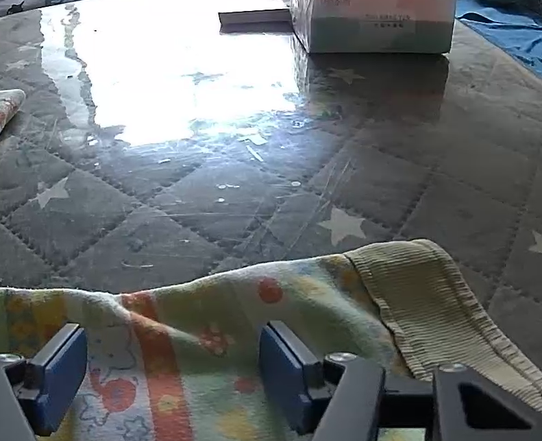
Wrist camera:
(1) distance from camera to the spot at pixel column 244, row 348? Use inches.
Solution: Approx. 6.8 inches.
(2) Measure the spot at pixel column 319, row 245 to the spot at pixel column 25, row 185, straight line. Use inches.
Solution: Approx. 6.2 inches.
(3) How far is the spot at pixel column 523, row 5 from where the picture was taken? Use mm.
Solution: Approx. 1601 millimeters.
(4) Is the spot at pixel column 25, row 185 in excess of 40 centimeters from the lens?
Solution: No.
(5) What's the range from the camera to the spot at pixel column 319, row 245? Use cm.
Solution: Approx. 21.9 centimeters.
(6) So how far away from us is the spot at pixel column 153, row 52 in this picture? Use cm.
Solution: Approx. 39.2 centimeters.
